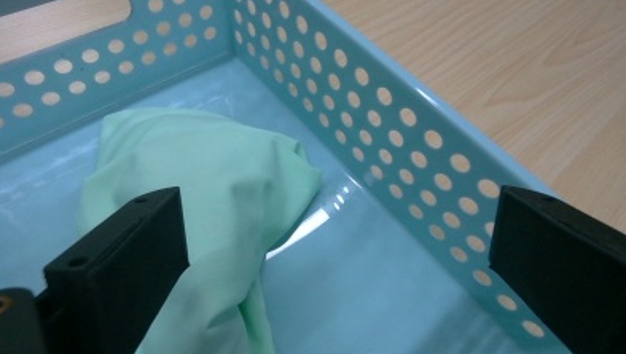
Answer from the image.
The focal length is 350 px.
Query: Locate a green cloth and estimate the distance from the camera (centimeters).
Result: (212, 182), 14.0 centimetres
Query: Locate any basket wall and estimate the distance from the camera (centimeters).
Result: (403, 134), 16.2 centimetres
